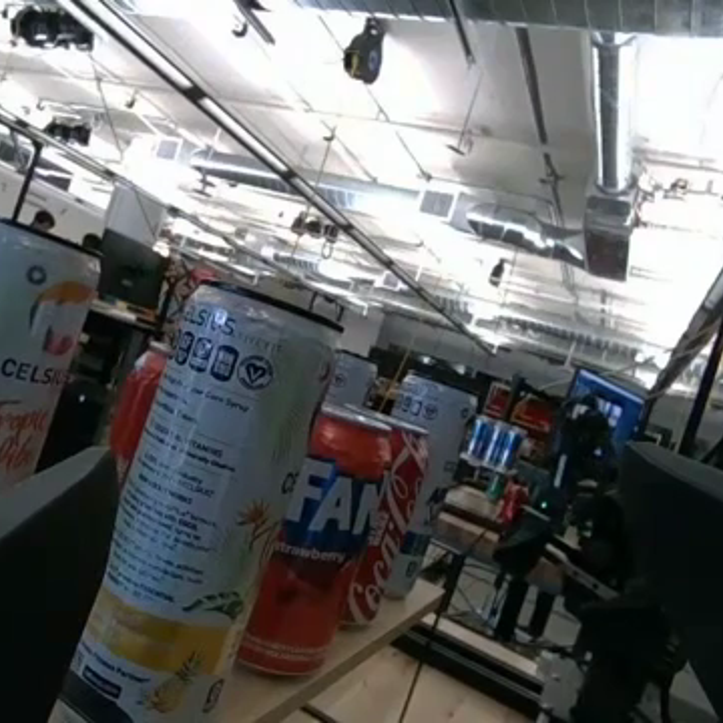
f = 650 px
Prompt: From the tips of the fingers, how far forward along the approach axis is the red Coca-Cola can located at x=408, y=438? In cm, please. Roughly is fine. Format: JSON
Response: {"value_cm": 24}

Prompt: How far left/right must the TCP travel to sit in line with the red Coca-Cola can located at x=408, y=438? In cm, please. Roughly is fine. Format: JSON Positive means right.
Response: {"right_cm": 5}

